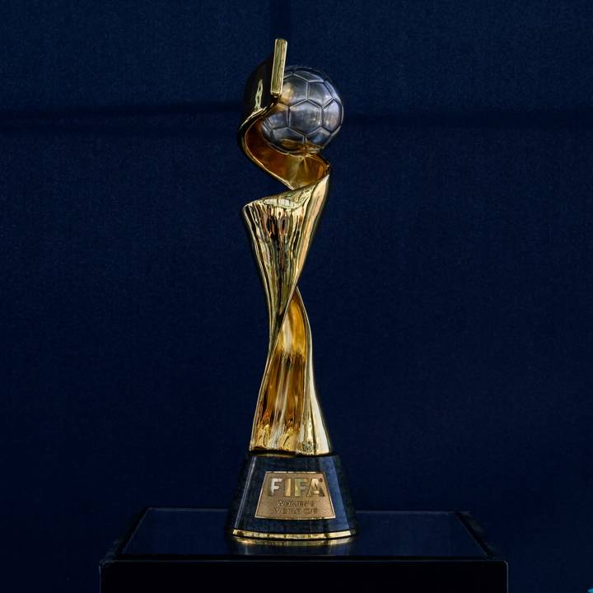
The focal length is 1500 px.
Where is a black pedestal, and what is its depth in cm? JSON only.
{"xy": [301, 564], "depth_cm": 130.9}
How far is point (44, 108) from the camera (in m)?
1.756
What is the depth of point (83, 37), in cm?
175.1
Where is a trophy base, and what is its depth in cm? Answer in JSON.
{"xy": [291, 499], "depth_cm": 138.4}
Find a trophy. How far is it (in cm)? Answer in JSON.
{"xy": [282, 249], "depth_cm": 140.9}
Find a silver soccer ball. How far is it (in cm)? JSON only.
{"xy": [304, 112], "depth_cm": 138.2}
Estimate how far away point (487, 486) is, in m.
1.745
